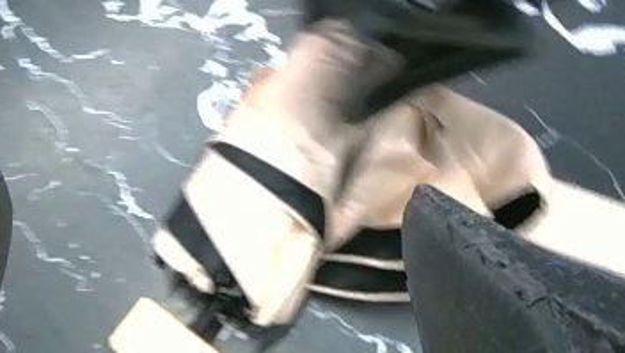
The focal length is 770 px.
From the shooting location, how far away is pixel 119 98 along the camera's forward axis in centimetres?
35.0

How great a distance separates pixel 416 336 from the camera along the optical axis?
1.065 ft

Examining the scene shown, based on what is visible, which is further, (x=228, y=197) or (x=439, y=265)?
(x=228, y=197)

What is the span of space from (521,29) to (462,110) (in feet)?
0.226

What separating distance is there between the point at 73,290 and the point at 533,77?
0.227 meters

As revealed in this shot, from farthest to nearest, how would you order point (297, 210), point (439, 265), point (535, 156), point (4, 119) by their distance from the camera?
point (4, 119) > point (535, 156) > point (297, 210) > point (439, 265)

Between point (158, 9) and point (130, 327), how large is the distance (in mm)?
154

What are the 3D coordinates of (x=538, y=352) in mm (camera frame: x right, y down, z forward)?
(25, 20, 94)

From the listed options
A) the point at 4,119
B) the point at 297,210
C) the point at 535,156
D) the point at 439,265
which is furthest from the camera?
the point at 4,119

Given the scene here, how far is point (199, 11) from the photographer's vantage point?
1.204ft

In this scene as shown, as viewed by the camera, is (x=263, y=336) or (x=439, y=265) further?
(x=263, y=336)

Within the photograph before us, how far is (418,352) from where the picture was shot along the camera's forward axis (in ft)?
1.060

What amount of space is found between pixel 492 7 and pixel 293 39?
13.7 centimetres

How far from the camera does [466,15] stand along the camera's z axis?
9.17 inches

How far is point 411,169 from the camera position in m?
0.301

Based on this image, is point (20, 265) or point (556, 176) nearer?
point (20, 265)

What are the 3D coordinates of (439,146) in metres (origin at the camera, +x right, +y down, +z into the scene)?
(0.050, -0.013, 0.315)

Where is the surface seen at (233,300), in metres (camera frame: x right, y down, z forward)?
(-0.033, 0.050, 0.317)

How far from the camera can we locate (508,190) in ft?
1.042

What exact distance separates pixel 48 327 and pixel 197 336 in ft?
0.207

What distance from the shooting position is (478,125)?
12.82 inches

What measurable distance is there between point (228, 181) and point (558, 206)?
146 mm

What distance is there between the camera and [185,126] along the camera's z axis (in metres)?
0.347
